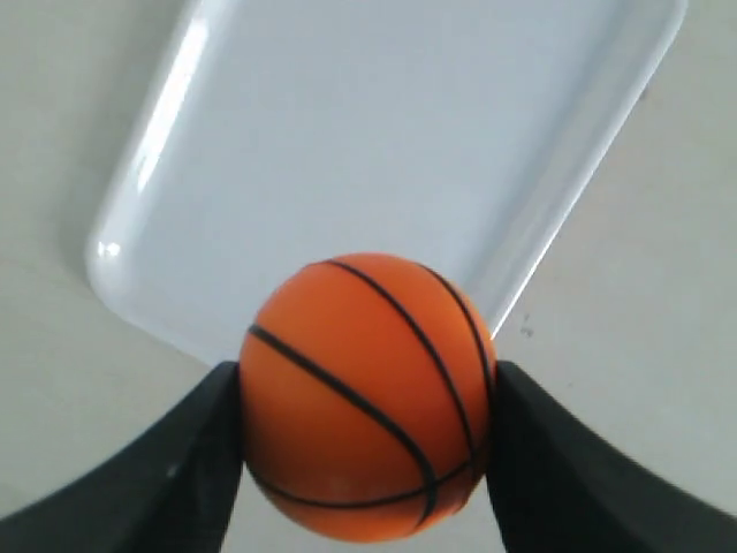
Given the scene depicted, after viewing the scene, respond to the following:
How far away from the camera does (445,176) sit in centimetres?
27.2

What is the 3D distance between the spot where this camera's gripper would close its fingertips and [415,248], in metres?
0.164

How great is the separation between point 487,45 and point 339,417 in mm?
213

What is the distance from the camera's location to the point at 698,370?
28.2 cm

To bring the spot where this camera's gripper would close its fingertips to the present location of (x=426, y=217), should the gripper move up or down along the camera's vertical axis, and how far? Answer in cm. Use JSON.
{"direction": "up", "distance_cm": 4.9}

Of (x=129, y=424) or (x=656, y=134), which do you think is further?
(x=129, y=424)

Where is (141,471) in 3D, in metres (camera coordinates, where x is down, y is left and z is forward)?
(0.029, 0.030, 0.075)

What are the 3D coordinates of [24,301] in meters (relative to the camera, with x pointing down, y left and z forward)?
(0.025, 0.174, 0.292)

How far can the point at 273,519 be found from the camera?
0.065 m

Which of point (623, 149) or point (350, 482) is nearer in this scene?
point (350, 482)

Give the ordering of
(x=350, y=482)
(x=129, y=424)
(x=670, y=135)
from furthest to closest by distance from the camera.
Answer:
(x=129, y=424) > (x=670, y=135) > (x=350, y=482)

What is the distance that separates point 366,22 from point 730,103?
16.9 cm

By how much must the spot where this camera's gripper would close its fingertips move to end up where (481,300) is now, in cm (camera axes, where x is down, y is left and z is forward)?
(-0.8, -5.8, 16.1)

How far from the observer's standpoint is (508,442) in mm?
102

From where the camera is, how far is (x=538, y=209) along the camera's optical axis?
272 millimetres

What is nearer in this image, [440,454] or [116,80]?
[440,454]

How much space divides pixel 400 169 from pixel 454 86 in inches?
1.78

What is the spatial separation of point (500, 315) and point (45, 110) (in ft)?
0.794

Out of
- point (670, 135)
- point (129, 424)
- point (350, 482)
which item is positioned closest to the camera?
point (350, 482)

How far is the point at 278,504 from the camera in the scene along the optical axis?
0.069 m

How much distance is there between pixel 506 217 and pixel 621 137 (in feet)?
0.207

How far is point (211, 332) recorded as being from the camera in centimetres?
29.0

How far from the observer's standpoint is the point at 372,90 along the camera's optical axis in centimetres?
26.7

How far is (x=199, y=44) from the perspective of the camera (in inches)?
10.43

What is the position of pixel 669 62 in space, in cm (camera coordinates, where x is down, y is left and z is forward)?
(-8.5, -13.6, 25.8)

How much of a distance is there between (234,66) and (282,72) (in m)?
0.023

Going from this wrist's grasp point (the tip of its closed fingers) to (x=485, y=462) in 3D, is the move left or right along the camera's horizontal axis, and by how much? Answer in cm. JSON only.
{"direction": "right", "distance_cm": 2.3}
